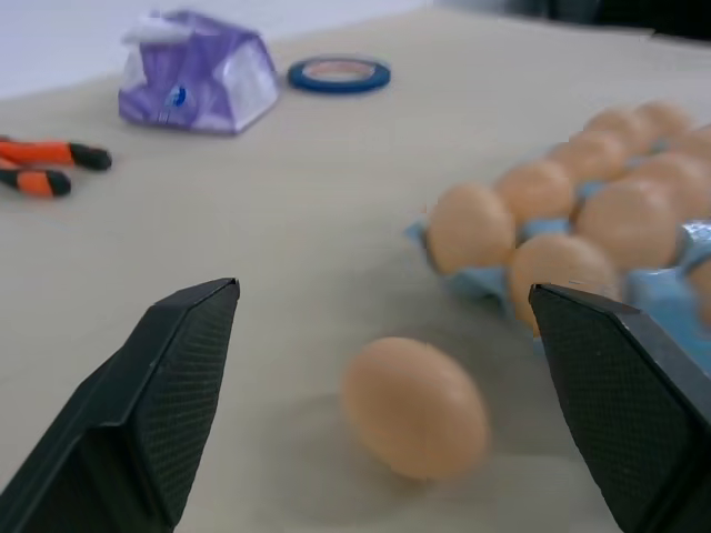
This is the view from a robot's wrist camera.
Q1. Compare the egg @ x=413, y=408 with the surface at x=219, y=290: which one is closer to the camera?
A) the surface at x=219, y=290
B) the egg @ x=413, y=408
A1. A

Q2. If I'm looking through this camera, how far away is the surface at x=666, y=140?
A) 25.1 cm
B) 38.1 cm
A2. A

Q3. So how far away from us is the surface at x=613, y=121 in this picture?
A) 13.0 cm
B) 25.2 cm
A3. B

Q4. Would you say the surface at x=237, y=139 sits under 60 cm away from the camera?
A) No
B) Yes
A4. B

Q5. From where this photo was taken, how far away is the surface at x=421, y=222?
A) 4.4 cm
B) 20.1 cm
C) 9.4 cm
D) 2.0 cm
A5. B

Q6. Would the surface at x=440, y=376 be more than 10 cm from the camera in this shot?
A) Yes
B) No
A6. A

